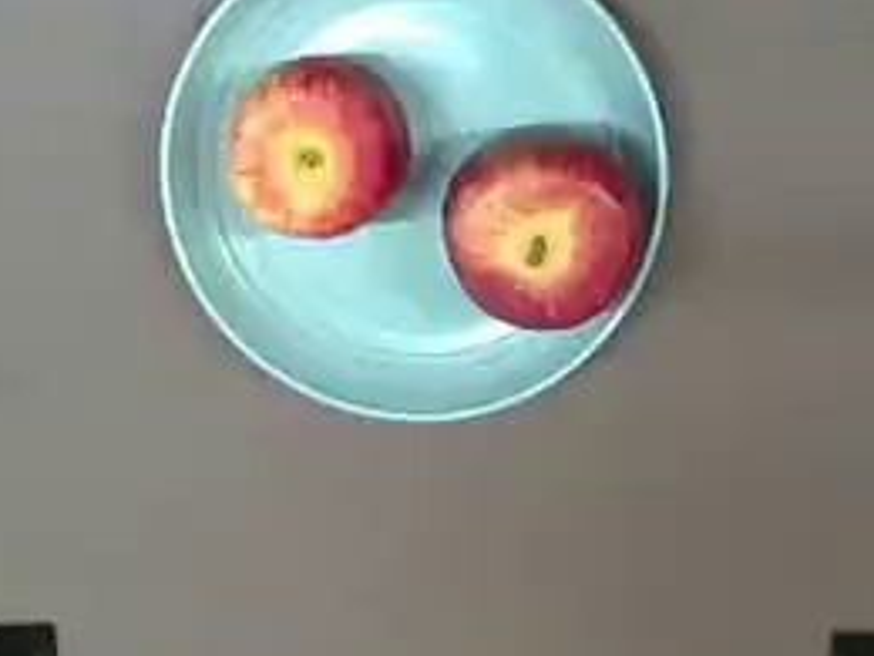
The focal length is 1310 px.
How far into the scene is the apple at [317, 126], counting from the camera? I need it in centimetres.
47.0 centimetres
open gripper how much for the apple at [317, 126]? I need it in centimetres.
6.4 centimetres
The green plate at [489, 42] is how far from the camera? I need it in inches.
20.5 inches
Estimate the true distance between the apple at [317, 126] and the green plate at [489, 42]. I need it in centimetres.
8.6 centimetres
